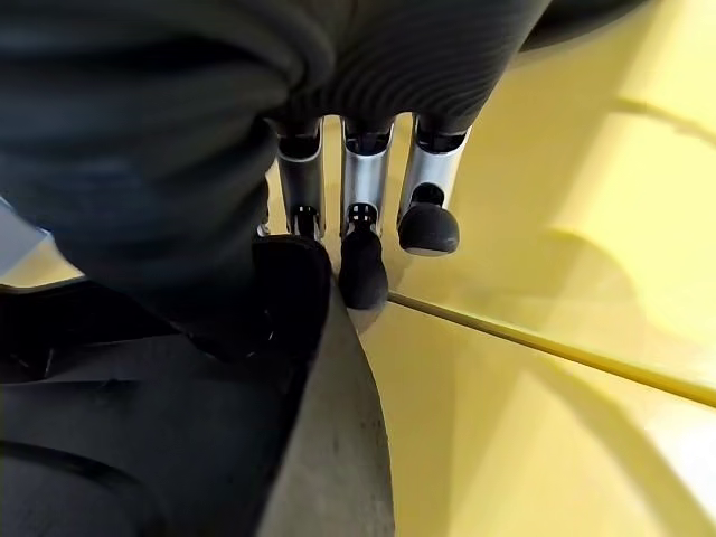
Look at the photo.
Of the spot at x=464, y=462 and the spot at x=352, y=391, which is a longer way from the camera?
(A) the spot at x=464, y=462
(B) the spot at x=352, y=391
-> A
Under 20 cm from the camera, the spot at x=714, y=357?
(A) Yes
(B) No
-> A
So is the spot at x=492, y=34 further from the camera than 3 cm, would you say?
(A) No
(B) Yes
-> B
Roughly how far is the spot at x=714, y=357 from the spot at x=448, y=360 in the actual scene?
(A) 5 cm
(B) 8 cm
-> B
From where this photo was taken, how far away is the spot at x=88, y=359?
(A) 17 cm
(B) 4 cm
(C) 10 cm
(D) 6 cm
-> A
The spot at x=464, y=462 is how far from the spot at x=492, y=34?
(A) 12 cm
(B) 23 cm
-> A
